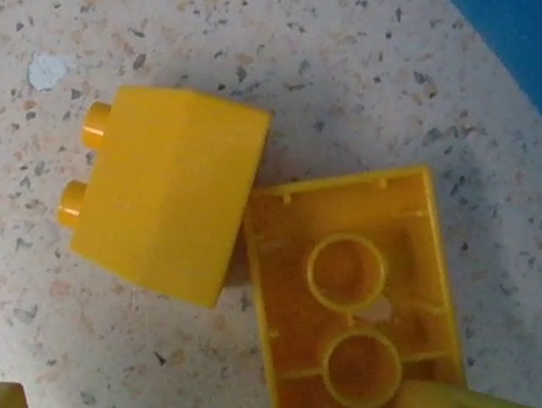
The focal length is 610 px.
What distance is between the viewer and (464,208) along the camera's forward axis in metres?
0.126

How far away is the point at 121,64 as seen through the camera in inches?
4.89

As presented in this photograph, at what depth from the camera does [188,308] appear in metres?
0.123

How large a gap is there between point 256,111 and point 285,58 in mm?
36

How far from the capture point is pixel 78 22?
12.4 cm

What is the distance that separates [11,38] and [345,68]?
0.231 ft

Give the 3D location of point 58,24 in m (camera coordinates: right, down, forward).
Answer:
(-0.045, -0.038, 0.124)

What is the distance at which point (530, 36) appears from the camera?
95 millimetres

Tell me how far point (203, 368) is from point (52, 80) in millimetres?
67

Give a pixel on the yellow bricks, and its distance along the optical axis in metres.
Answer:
(167, 188), 0.095 metres

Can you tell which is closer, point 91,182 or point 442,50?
point 91,182

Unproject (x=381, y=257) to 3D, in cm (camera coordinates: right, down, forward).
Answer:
(1.8, 0.9, 10.4)

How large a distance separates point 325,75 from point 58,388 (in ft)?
0.275

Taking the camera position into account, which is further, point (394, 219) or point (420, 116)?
point (420, 116)

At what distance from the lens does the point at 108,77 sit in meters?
0.124

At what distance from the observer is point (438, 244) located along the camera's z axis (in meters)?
0.103

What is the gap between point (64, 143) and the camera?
0.123 metres
